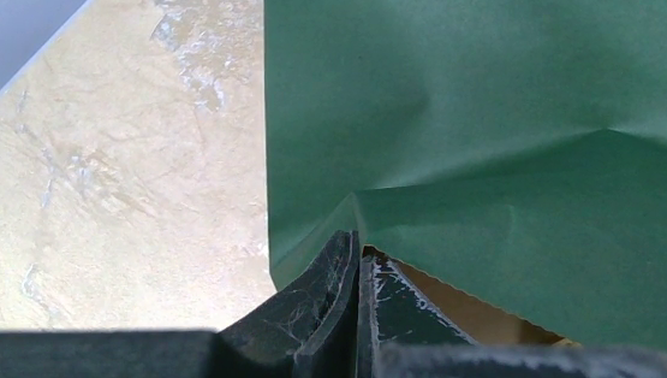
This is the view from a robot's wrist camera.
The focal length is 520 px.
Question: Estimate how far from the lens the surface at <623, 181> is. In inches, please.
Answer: Roughly 6.7 inches.

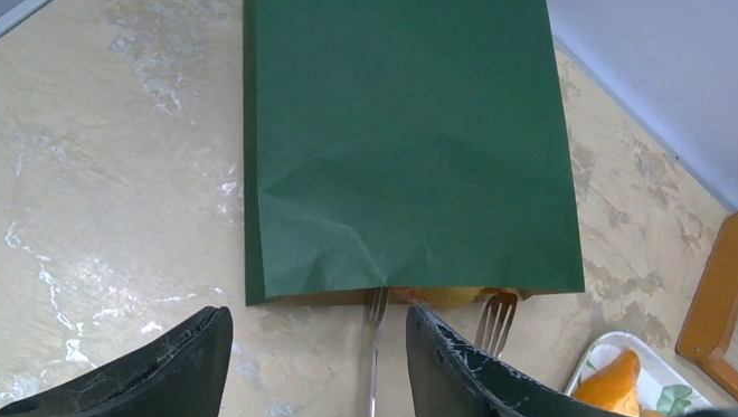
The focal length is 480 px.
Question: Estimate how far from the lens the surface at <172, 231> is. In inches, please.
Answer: Roughly 13.4 inches.

